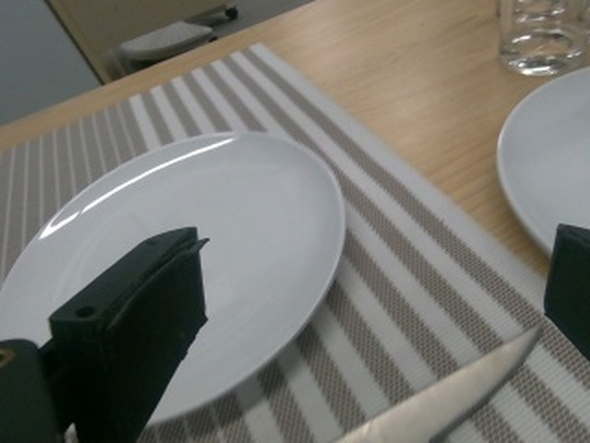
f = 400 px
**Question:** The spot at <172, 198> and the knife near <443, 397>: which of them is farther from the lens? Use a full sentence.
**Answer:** From the camera's viewpoint, the farther of the spot at <172, 198> and the knife near <443, 397> is the spot at <172, 198>.

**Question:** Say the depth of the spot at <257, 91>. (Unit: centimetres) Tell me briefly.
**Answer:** The spot at <257, 91> sits 36.9 cm from the camera.

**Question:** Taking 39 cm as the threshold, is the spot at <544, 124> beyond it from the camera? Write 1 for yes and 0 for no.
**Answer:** 0

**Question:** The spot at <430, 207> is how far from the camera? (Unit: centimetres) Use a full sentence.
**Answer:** Relative to the camera, the spot at <430, 207> sits at a depth of 22.7 cm.

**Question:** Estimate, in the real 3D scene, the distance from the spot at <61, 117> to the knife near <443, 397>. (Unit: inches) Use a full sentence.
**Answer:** Measured point to point, the spot at <61, 117> and the knife near <443, 397> are 17.2 in apart.

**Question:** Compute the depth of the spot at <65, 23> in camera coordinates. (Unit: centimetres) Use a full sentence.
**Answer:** The spot at <65, 23> has a depth from the camera of 126.4 cm.

